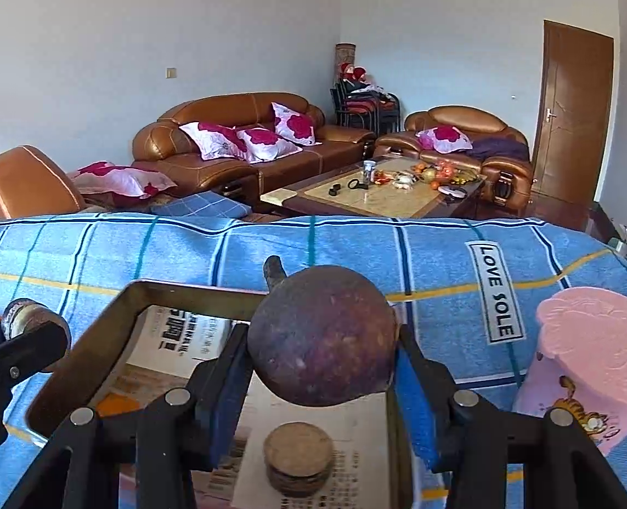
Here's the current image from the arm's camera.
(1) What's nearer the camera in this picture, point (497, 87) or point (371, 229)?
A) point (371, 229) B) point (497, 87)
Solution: A
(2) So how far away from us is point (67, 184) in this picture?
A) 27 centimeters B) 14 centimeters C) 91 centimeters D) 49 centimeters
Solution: C
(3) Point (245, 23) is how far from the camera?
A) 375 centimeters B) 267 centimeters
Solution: B
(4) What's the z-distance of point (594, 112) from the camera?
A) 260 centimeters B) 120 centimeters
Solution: A
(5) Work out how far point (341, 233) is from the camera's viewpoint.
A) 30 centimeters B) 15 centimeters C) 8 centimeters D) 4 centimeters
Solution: A
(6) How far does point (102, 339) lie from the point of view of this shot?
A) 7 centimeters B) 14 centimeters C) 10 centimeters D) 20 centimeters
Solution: D
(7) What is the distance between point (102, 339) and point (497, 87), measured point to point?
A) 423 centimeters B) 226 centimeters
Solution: A
